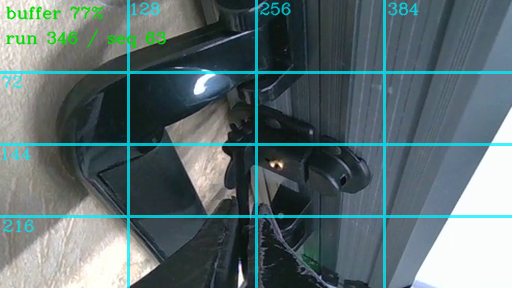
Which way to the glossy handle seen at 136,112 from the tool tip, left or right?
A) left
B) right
A
